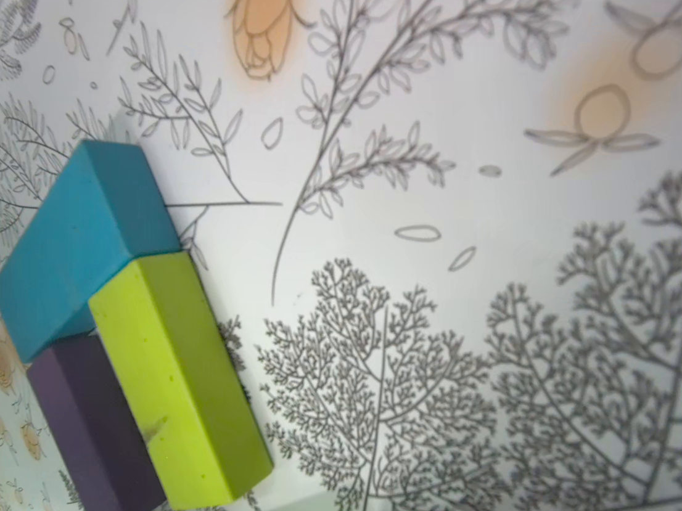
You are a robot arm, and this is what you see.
- Looking at this picture, how long is the green block at pixel column 150, row 309? No need to be exact.
- 6 centimetres
- Find the depth of the purple block at pixel column 73, row 378. No need to be exact.
- 14 centimetres
